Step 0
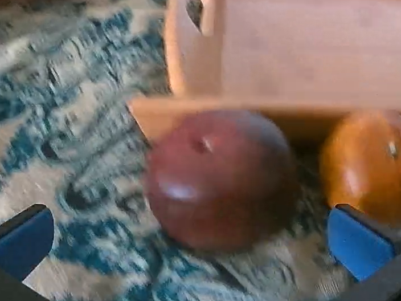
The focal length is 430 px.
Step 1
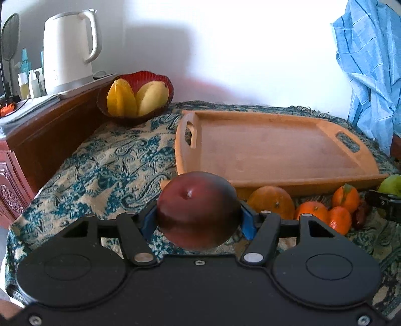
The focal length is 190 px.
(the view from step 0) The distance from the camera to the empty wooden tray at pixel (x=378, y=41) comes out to 11.9 inches.
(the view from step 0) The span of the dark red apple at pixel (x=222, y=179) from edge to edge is 2.5 inches.
